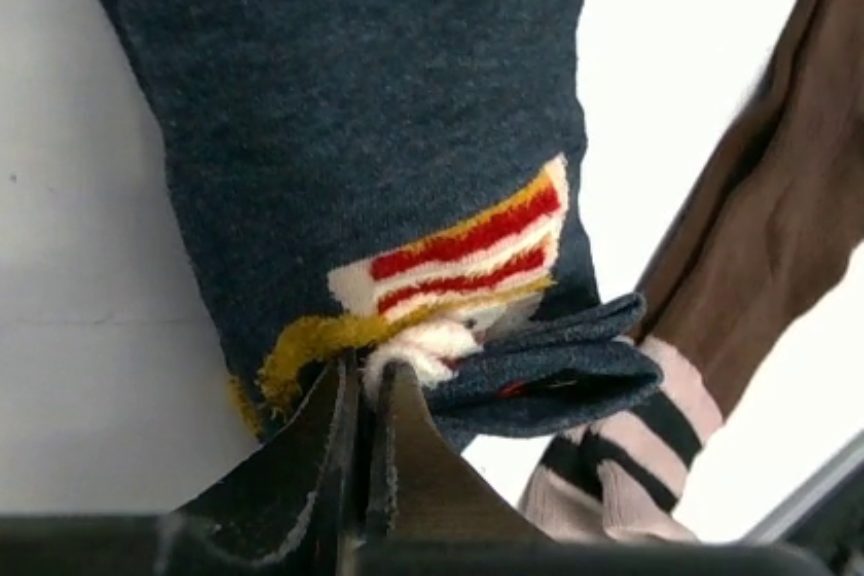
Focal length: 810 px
From the tips of the fingers, how far forward along the approach axis is the brown sock at column 807, row 177?
Approx. 94 millimetres.

Exercise: find the lateral displacement from the fingertips to the brown sock at column 807, row 177.
Right: 123 millimetres.

